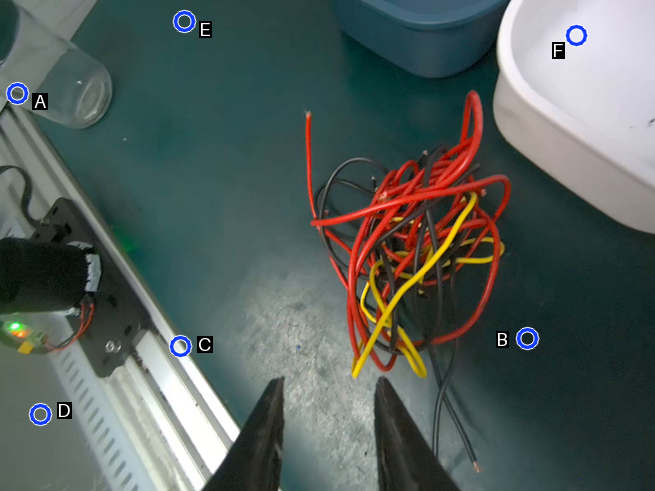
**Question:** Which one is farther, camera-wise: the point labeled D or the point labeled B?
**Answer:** The point labeled D.

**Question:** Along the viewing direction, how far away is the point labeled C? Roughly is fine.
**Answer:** 25 cm.

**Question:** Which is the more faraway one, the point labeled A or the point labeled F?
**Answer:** The point labeled A.

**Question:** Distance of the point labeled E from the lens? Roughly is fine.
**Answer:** 32 cm.

